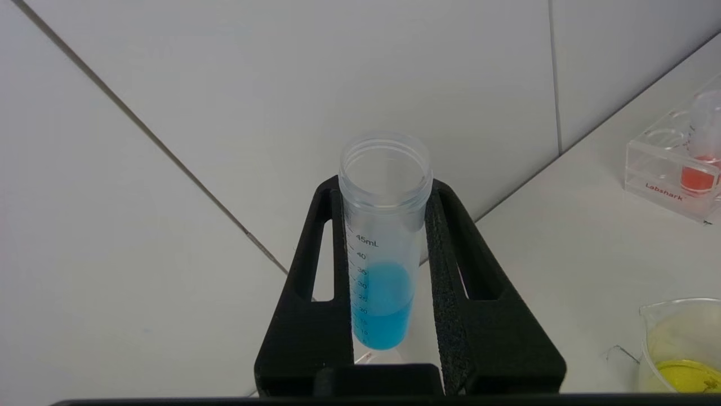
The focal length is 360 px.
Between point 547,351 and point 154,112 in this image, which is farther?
point 154,112

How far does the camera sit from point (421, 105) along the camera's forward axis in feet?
1.23

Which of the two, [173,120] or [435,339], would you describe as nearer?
[173,120]

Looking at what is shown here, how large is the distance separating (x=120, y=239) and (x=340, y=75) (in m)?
0.24

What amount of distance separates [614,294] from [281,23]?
41.3cm

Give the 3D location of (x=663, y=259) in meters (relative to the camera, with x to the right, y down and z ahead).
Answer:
(0.320, 0.061, 0.375)

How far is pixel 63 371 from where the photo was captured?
0.34m

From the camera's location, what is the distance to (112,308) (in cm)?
33.0

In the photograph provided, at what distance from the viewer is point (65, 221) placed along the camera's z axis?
28.2 centimetres

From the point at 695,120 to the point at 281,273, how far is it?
0.43 meters

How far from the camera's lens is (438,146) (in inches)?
16.24

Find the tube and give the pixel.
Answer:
(383, 270)

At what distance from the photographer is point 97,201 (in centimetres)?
28.5

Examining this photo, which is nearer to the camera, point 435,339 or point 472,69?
point 472,69

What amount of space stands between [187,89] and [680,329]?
464 mm

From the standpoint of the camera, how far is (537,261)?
1.443 feet

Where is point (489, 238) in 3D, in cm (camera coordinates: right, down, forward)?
(17.9, 5.2, 49.2)

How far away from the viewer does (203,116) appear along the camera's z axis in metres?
0.29
